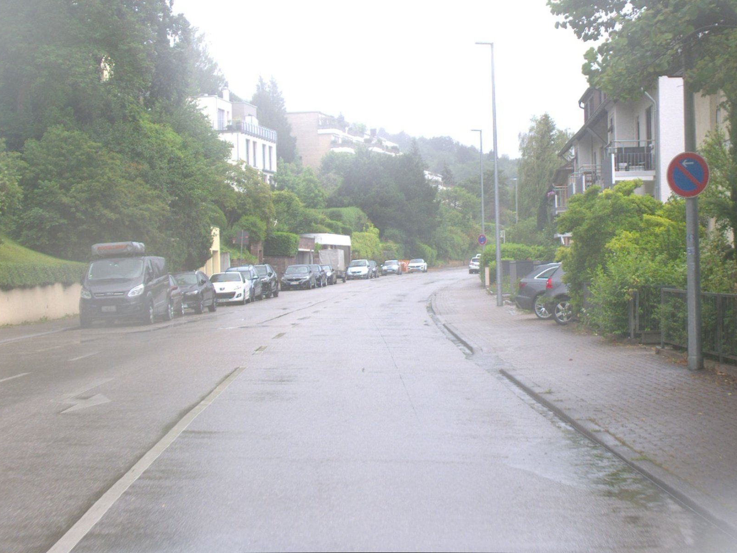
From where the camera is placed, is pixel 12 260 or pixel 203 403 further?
pixel 12 260

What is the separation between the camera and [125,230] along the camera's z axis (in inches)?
2201

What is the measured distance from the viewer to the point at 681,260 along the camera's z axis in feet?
91.1

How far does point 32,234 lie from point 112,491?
4652 cm

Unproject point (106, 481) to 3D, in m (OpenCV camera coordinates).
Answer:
(-1.85, 1.44, 11.13)

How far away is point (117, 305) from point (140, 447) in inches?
1195

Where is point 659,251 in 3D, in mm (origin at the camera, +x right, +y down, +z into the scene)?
(5817, -502, 31546)

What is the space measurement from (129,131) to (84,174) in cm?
582

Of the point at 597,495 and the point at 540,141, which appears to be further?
the point at 540,141

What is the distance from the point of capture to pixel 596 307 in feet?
107

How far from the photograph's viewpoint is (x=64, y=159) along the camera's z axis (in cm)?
5479

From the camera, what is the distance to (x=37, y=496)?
1036 cm

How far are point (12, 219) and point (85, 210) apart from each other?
27.3 feet

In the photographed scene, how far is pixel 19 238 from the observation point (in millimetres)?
47680

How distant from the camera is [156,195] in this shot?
56650 mm

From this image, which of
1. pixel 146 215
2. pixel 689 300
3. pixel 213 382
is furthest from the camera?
pixel 146 215

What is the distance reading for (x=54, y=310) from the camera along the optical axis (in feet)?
155

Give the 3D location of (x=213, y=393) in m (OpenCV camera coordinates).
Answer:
(-1.80, 1.35, 18.35)

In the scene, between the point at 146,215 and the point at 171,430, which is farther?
the point at 146,215

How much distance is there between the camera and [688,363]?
21.6 metres

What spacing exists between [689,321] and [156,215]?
1398 inches

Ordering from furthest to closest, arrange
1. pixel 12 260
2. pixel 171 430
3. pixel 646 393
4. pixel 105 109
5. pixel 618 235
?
pixel 105 109, pixel 12 260, pixel 618 235, pixel 646 393, pixel 171 430

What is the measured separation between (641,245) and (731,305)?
1101cm
